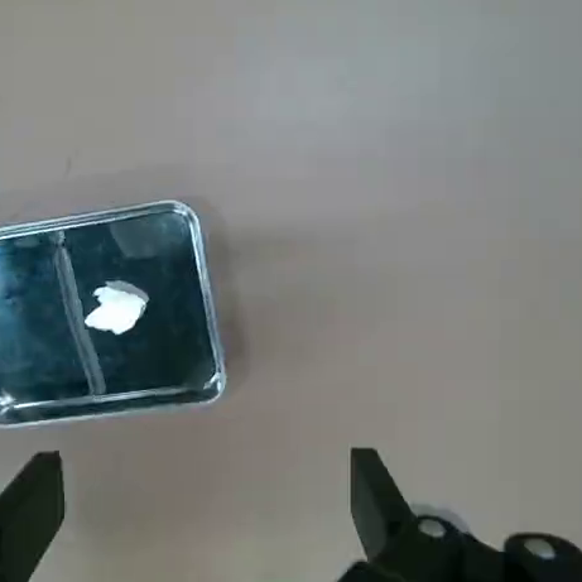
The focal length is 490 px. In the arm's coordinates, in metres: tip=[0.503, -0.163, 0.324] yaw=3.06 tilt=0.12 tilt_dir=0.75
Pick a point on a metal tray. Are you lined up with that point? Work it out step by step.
Metal tray: at (18, 284)
Going straight down, the gripper lands at: (256, 269)
Gap right in the image: about -0.238 m
Gap up in the image: about -0.014 m
Image right, in the arm's axes = (cos(yaw), sin(yaw)) = (cos(3.06), sin(3.06)) = (-0.997, 0.082)
Image up, in the arm's axes = (-sin(yaw), cos(yaw)) = (-0.082, -0.997)
Move = gap right * image right + gap up * image up = -0.238 * (-0.997, 0.082) + (-0.014) * (-0.082, -0.997) = (0.238, -0.006) m
New position = tip + move = (0.503, -0.163) + (0.238, -0.006) = (0.741, -0.169) m
Distance to move = sqrt(0.238^2 + (-0.006)^2) = 0.238 m
Lined up (within 0.02 m)? 0.238 >= 0.02, so no
